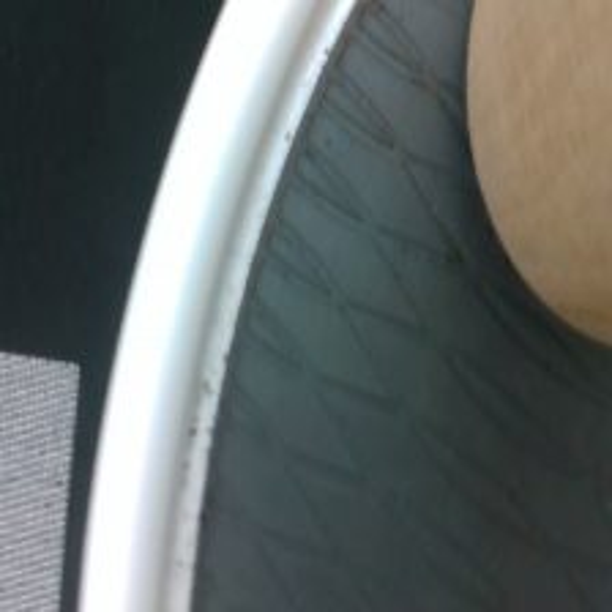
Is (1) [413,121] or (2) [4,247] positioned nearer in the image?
(1) [413,121]

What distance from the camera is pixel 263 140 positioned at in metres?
0.115

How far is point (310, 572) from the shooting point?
118 millimetres

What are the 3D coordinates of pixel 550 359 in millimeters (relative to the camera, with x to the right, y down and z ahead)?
(42, 6, 120)

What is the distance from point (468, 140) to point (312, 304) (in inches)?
1.32

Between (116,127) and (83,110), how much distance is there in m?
0.015

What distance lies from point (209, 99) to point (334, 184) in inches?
0.93

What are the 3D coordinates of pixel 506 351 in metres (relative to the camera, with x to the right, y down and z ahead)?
(0.034, 0.005, 0.119)

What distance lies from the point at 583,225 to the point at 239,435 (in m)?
0.062

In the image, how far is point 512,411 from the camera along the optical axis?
119 mm

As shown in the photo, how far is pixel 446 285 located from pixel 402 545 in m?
0.031

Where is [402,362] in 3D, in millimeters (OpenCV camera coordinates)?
(15, 7, 119)

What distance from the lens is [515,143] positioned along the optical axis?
8.8 cm

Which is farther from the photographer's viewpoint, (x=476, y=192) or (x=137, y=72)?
(x=137, y=72)

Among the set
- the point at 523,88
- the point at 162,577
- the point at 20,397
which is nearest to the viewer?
the point at 523,88

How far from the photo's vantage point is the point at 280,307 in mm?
117

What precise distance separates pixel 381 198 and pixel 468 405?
29 millimetres

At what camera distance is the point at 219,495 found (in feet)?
0.381

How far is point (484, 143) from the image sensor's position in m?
0.102

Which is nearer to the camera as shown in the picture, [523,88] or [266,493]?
[523,88]

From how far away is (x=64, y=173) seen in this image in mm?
299

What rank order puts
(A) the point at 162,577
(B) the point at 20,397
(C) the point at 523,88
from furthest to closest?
(B) the point at 20,397, (A) the point at 162,577, (C) the point at 523,88

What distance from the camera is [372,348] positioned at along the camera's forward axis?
0.118 meters
